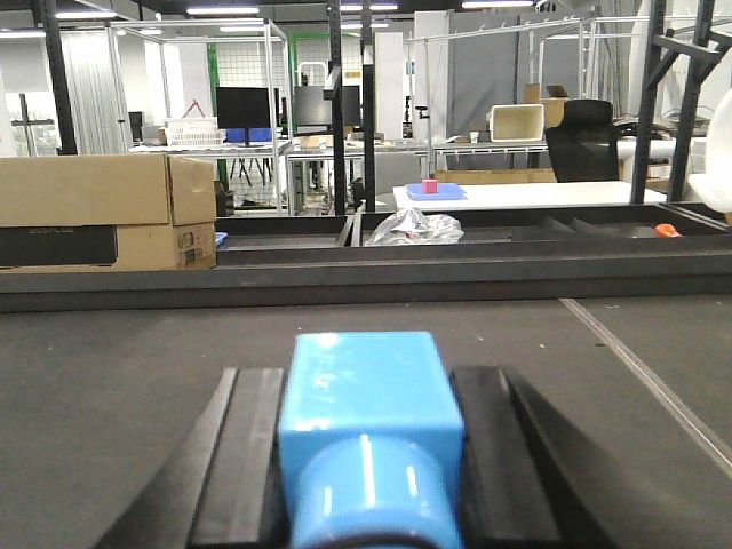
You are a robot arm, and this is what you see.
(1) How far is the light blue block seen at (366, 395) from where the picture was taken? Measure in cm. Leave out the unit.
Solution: 9.0
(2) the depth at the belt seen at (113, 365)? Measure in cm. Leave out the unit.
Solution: 84.5
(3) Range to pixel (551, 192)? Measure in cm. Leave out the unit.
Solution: 236.7
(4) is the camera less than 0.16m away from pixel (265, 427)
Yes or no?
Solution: yes
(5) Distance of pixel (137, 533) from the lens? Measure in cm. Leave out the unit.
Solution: 7.2
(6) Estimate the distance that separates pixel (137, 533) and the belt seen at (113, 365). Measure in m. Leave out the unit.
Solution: 0.856
